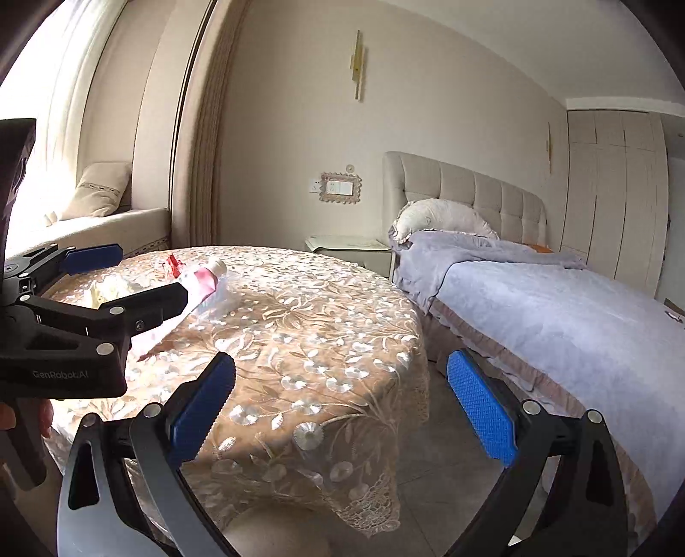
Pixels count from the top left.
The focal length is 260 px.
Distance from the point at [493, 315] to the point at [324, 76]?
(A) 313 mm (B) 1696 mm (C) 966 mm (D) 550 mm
B
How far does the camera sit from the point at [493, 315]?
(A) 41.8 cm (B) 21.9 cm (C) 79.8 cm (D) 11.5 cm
C
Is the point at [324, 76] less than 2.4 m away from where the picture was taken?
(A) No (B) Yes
B
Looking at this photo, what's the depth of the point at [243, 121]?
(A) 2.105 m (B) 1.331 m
B
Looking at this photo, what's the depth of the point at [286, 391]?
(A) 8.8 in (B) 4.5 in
A
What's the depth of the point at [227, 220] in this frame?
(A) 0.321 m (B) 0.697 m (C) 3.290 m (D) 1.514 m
D
